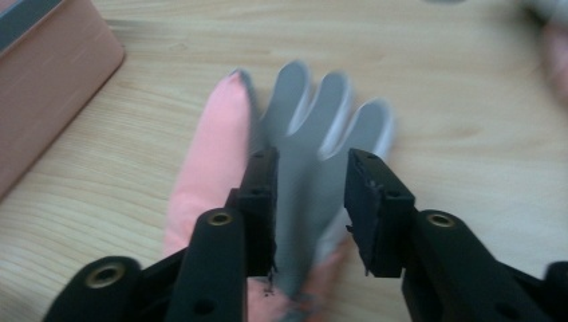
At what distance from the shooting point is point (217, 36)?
0.294 metres

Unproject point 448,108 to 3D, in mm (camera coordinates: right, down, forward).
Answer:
(111, -35, 195)

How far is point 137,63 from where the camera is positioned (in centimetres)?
29.7

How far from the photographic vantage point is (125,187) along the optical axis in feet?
0.700

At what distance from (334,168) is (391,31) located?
165 millimetres

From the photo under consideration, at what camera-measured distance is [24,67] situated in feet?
0.725

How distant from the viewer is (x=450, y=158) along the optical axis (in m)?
0.176

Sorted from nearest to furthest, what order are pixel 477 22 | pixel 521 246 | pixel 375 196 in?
pixel 375 196 < pixel 521 246 < pixel 477 22

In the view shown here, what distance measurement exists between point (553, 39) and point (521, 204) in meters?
0.120

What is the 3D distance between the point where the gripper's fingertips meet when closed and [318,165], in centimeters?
4.3

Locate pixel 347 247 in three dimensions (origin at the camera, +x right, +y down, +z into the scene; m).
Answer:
(0.035, 0.048, 0.160)

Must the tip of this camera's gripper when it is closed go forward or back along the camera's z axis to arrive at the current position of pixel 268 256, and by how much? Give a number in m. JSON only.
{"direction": "back", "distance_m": 0.037}

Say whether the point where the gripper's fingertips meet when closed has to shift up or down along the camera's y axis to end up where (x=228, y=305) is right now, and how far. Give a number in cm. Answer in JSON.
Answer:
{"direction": "down", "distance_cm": 1.7}

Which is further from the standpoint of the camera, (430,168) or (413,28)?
(413,28)

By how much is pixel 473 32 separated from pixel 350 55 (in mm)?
97

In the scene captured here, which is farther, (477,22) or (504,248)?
(477,22)

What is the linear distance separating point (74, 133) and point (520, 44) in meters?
0.368

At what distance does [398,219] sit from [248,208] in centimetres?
3.8

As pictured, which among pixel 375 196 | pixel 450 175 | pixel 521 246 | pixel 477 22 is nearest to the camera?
pixel 375 196

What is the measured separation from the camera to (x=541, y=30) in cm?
21.6

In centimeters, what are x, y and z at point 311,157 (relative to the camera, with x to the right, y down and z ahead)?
(1.5, -0.2, 16.0)

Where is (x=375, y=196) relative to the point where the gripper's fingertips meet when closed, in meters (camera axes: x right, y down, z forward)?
(0.015, 0.003, -0.037)

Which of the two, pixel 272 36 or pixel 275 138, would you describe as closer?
pixel 275 138

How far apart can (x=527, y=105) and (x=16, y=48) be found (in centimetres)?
35.6

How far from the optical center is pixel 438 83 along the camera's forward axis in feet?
0.682

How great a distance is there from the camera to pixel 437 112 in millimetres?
195

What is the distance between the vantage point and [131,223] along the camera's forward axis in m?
0.196
